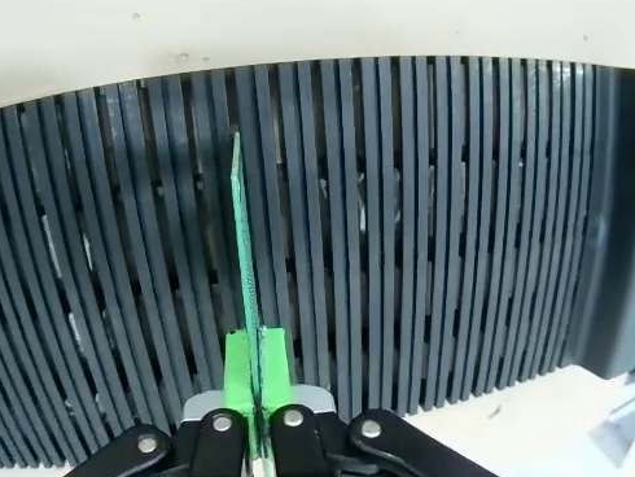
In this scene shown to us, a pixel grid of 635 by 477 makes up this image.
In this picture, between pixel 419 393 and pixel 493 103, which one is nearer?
pixel 493 103

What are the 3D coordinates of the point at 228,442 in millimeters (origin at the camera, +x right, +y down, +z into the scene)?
(-19, 45, 95)

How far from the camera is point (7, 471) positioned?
0.212 meters

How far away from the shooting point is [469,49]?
0.657ft

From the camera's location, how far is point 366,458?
9.5 centimetres

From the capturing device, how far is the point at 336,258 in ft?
0.638

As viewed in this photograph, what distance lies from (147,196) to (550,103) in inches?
7.17

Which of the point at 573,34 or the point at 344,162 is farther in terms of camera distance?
the point at 573,34

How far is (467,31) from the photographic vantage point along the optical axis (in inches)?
7.76

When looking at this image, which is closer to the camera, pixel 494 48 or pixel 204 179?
pixel 204 179

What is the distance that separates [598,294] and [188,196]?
8.84 inches

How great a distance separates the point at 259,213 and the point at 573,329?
0.646ft

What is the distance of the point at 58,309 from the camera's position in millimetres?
173

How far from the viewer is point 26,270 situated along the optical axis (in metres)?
0.164

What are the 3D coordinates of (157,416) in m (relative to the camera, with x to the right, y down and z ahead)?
(-0.074, 0.084, 0.201)

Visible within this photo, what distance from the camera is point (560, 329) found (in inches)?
9.59

